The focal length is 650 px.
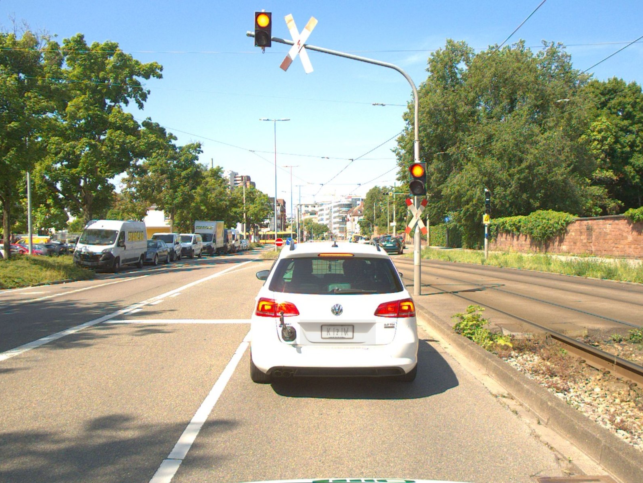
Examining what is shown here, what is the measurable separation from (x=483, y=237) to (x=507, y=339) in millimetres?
48642

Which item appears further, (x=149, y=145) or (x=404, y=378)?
(x=149, y=145)

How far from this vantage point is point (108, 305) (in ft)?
49.8

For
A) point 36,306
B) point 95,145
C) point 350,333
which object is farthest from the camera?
point 95,145

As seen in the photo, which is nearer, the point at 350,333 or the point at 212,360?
the point at 350,333

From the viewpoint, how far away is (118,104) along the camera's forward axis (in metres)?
36.6

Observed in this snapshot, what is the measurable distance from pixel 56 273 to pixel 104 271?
7.72 m

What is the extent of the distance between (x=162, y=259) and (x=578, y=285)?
28.0 meters

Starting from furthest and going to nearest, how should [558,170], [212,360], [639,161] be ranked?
[639,161]
[558,170]
[212,360]

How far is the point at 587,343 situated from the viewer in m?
9.39

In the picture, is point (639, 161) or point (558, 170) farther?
point (639, 161)

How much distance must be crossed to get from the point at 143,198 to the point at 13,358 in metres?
40.9

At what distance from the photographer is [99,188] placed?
3576 cm

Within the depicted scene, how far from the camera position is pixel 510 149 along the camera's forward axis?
169ft

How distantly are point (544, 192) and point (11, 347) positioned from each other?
52164 millimetres

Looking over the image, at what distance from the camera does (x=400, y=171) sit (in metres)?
62.1

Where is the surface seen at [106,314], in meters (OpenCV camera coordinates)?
(-4.30, 1.39, 13.04)

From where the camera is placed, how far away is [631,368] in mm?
7112

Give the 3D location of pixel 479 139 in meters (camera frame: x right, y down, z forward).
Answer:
(13.31, -8.16, 54.37)

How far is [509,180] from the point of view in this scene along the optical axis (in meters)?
58.3

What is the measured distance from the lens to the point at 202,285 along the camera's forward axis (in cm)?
2055

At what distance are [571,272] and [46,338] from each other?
56.0 feet

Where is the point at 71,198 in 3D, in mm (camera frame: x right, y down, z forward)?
(-14285, -2358, 37221)
